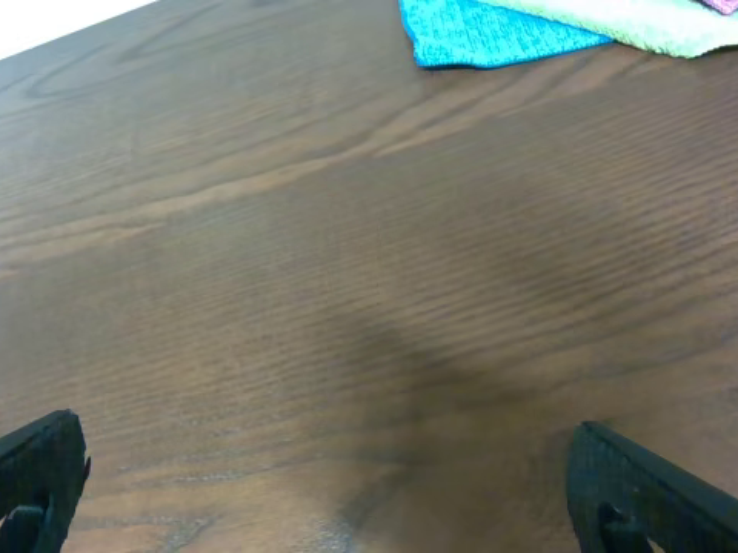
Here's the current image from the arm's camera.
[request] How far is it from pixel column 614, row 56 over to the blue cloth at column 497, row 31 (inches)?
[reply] about 3.0 in
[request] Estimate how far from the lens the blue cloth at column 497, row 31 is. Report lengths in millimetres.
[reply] about 341 mm
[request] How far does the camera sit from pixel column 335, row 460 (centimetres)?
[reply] about 20.3 cm
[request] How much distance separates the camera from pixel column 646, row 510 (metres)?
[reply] about 0.078 m
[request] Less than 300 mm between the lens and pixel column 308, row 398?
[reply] yes
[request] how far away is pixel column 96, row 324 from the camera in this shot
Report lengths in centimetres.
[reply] about 26.8 cm
